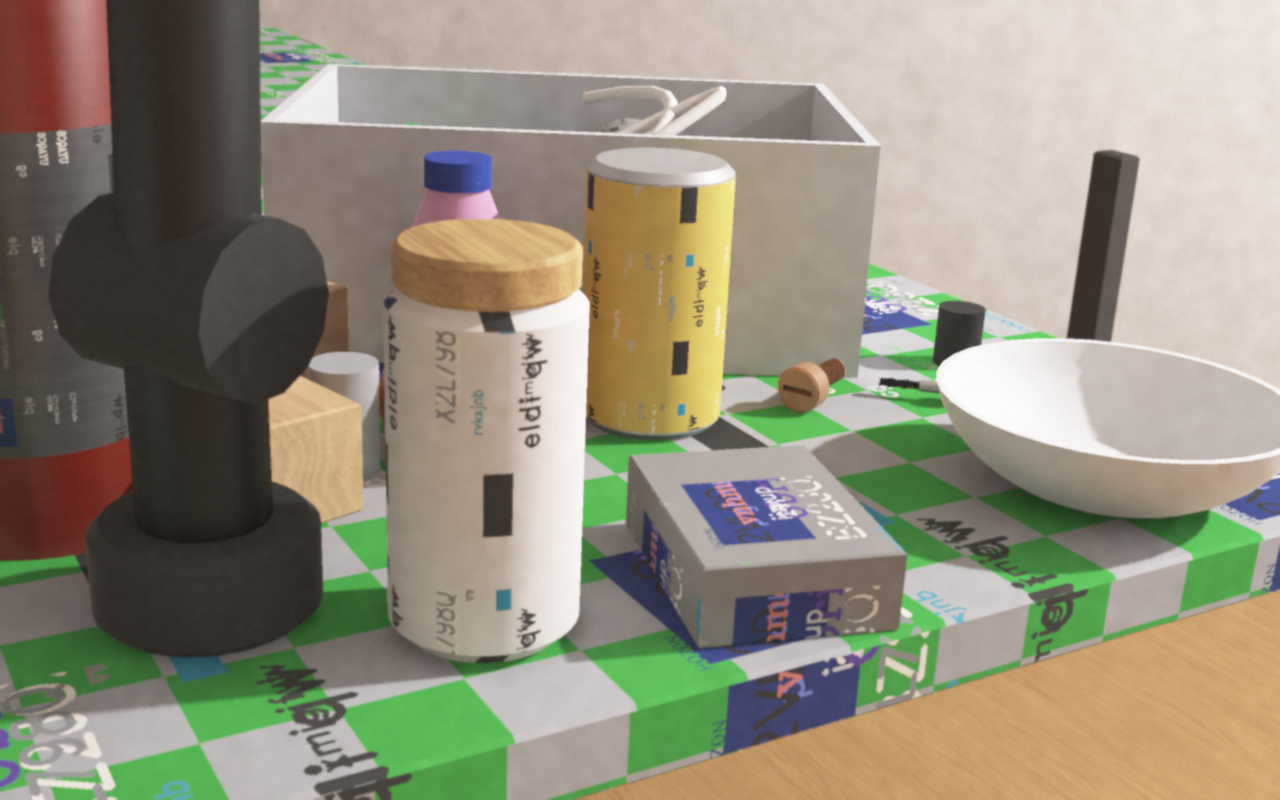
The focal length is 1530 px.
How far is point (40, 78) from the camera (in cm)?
50.0
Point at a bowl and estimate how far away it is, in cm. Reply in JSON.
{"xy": [1116, 420], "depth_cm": 70.7}
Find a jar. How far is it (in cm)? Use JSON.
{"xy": [484, 436], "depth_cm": 46.4}
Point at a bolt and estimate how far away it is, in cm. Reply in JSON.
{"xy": [808, 384], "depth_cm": 72.3}
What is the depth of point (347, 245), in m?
0.754
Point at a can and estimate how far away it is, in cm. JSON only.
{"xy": [656, 290], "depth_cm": 66.2}
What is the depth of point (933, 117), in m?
2.886
